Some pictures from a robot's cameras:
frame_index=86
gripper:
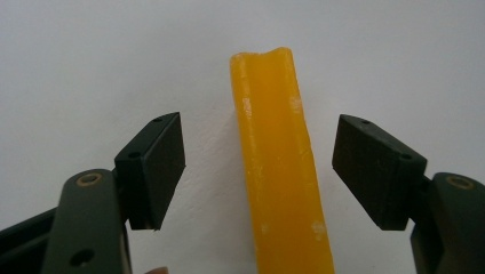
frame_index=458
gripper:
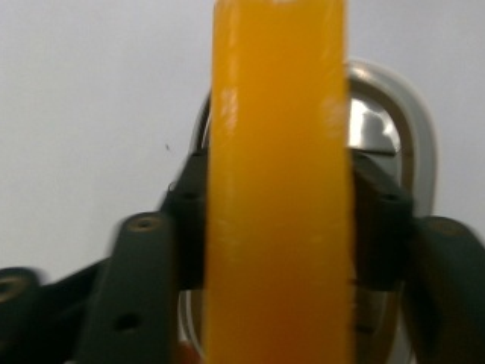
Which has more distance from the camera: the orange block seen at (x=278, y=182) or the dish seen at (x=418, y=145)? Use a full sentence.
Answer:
Out of the dish seen at (x=418, y=145) and the orange block seen at (x=278, y=182), the one further from the camera is the dish.
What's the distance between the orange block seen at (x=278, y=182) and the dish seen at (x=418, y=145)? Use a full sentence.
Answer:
The segment joining the orange block seen at (x=278, y=182) and the dish seen at (x=418, y=145) has a length of 119 mm.
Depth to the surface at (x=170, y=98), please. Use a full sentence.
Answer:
Looking through the camera, the surface at (x=170, y=98) is about 174 mm away.
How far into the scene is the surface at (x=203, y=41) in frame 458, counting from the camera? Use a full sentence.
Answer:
The surface at (x=203, y=41) in frame 458 sits 175 mm from the camera.
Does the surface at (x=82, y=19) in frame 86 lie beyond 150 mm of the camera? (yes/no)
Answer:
Yes
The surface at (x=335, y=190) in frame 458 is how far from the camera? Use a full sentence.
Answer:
The surface at (x=335, y=190) in frame 458 has a depth from the camera of 74 mm.
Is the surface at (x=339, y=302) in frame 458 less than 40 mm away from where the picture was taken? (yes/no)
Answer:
No
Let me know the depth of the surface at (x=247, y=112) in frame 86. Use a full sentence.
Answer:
As far as I can tell, the surface at (x=247, y=112) in frame 86 is 108 mm from the camera.
